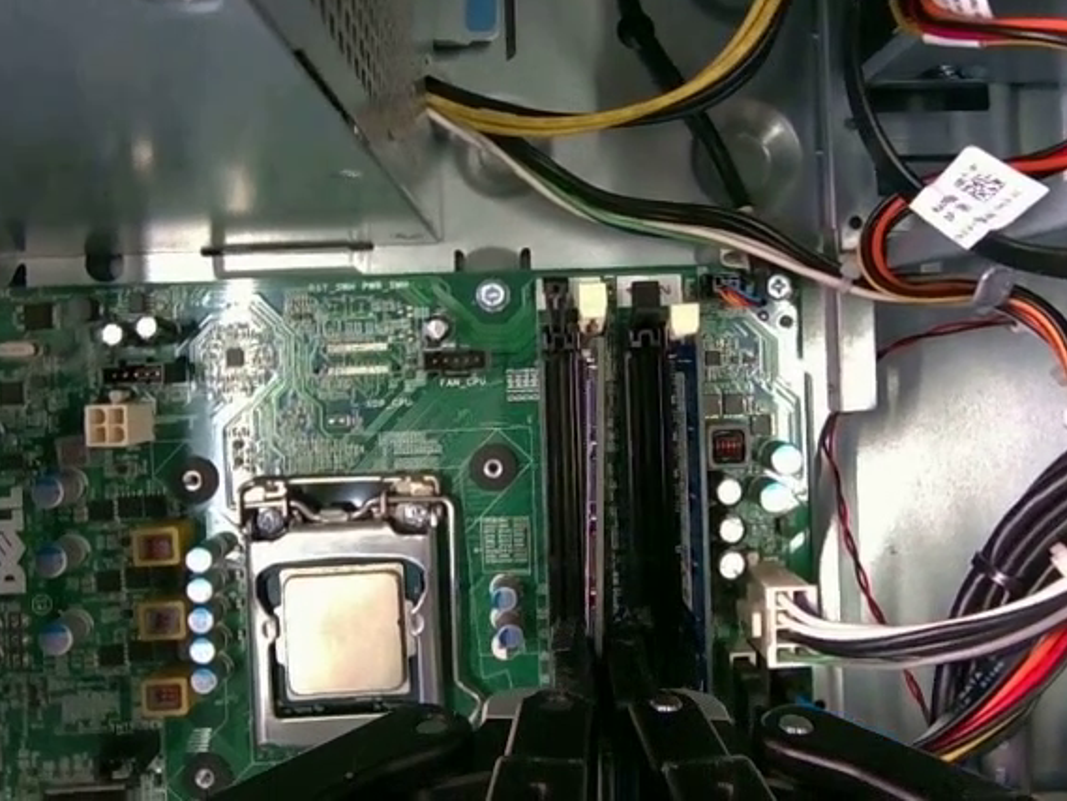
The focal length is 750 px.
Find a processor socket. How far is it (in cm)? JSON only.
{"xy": [344, 621], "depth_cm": 18.1}
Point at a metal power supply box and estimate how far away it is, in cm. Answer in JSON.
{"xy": [139, 72], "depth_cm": 7.5}
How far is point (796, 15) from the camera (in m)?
0.20
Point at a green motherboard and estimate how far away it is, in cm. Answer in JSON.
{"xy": [329, 370], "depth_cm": 18.6}
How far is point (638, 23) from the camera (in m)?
0.20
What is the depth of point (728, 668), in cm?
17.5
